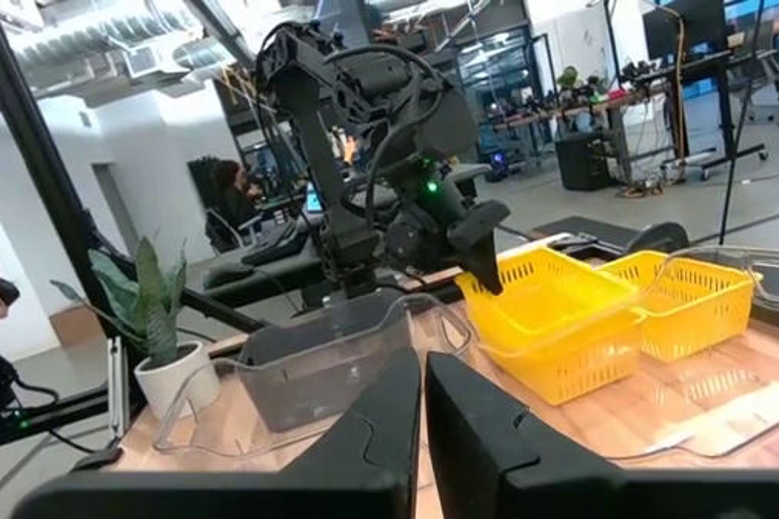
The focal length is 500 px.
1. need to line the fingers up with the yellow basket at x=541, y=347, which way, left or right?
right
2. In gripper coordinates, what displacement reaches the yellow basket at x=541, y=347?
right by 12.8 centimetres / down by 15.0 centimetres / forward by 28.7 centimetres
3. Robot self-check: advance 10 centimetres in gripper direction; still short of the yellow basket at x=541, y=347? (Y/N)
Y
